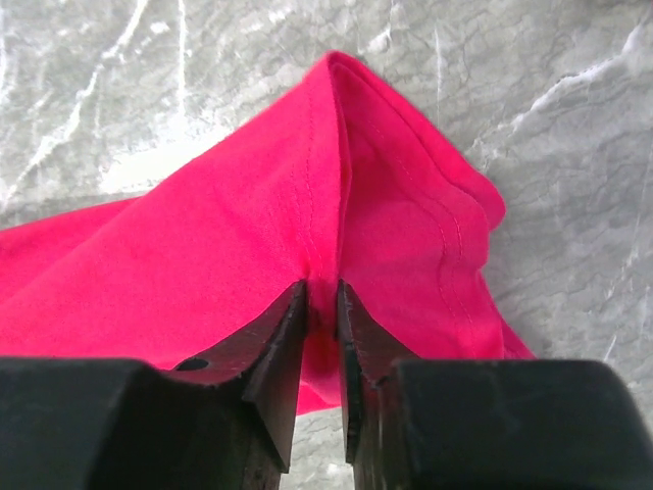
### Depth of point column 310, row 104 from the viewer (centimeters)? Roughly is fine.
18 centimeters.

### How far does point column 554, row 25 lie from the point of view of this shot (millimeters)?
171 millimeters.

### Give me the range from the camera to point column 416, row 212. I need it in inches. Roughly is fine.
7 inches.

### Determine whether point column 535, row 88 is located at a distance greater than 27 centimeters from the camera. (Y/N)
N.

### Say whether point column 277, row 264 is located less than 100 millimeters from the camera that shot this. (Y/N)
N.

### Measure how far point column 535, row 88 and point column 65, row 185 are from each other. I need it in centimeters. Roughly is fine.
24 centimeters.

